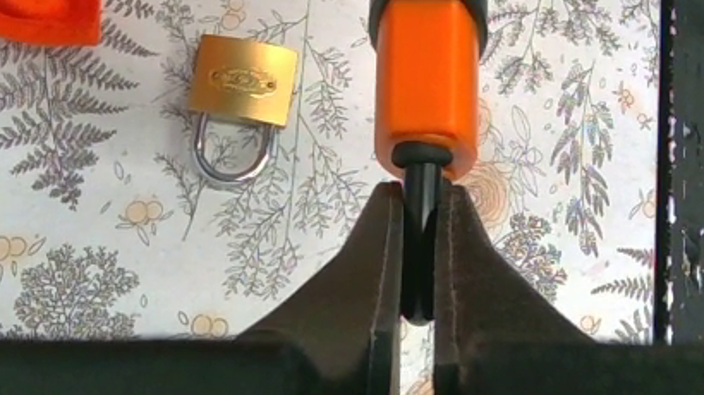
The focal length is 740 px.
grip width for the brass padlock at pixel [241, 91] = 46 mm.
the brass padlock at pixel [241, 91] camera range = 356 mm.
